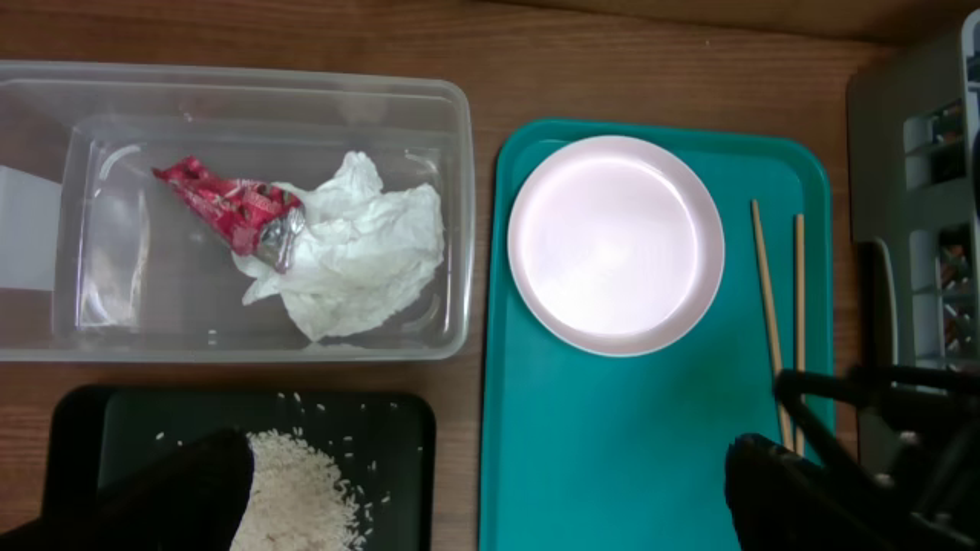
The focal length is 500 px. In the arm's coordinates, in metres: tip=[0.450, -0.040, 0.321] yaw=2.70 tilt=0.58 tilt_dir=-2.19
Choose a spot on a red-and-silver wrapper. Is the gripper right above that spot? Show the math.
Red-and-silver wrapper: pixel (250, 211)
Spot straight below the gripper: (444, 361)
Offset right in the picture ≈ -0.144 m
Offset up in the picture ≈ 0.108 m
Picture right, in the arm's axes = (cos(yaw), sin(yaw)) = (cos(2.70), sin(2.70)) = (-0.904, 0.427)
Picture up, in the arm's axes = (-sin(yaw), cos(yaw)) = (-0.427, -0.904)
Move = offset right × picture right + offset up × picture up = -0.144 × (-0.904, 0.427) + 0.108 × (-0.427, -0.904) = (0.084, -0.159) m
Goal = tip + move = (0.450, -0.040) + (0.084, -0.159) = (0.534, -0.199) m
Distance to move = √(0.084² + (-0.159)²) = 0.180 m
Lined up (within 0.02 m)? 0.180 ≥ 0.02, so no
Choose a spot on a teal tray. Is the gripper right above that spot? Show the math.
Teal tray: pixel (610, 429)
Spot straight below the gripper: (444, 361)
Offset right in the picture ≈ 0.141 m
Offset up in the picture ≈ -0.056 m
Picture right, in the arm's axes = (cos(yaw), sin(yaw)) = (cos(2.70), sin(2.70)) = (-0.904, 0.427)
Picture up, in the arm's axes = (-sin(yaw), cos(yaw)) = (-0.427, -0.904)
Move = offset right × picture right + offset up × picture up = 0.141 × (-0.904, 0.427) + (-0.056) × (-0.427, -0.904) = (-0.104, 0.111) m
Goal = tip + move = (0.450, -0.040) + (-0.104, 0.111) = (0.346, 0.071) m
Distance to move = √((-0.104)² + 0.111²) = 0.152 m
Lined up (within 0.02 m)? 0.152 ≥ 0.02, so no
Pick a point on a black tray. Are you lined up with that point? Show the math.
Black tray: pixel (111, 420)
Spot straight below the gripper: (444, 361)
Offset right in the picture ≈ -0.259 m
Offset up in the picture ≈ -0.048 m
Picture right, in the arm's axes = (cos(yaw), sin(yaw)) = (cos(2.70), sin(2.70)) = (-0.904, 0.427)
Picture up, in the arm's axes = (-sin(yaw), cos(yaw)) = (-0.427, -0.904)
Move = offset right × picture right + offset up × picture up = -0.259 × (-0.904, 0.427) + (-0.048) × (-0.427, -0.904) = (0.255, -0.067) m
Goal = tip + move = (0.450, -0.040) + (0.255, -0.067) = (0.705, -0.107) m
Distance to move = √(0.255² + (-0.067)²) = 0.264 m
Lined up (within 0.02 m)? 0.264 ≥ 0.02, so no
